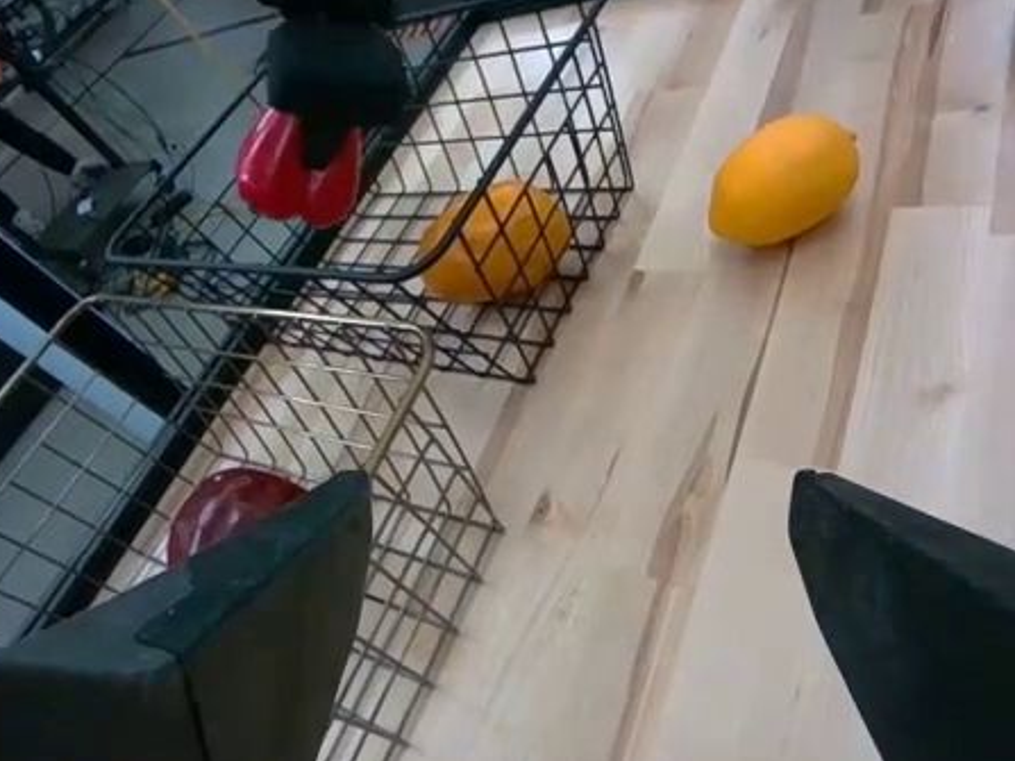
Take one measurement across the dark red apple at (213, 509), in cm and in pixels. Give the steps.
Physical size ≈ 5.5 cm
Edge pixels: (170, 533), (278, 475)
Apparent size = √((278 - 170)² + (533 - 475)²) = 123 px
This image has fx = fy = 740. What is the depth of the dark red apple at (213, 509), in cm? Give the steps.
Depth = focal length · physical size / apparent size = 740 · 5.5 / 123 = 33.1 cm
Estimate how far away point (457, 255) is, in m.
0.415
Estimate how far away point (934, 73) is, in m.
0.420
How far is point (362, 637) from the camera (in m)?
0.355
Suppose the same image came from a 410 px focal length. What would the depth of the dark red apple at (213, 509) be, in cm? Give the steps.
Depth = focal length · physical size / apparent size = 410 · 5.5 / 123 = 18.3 cm
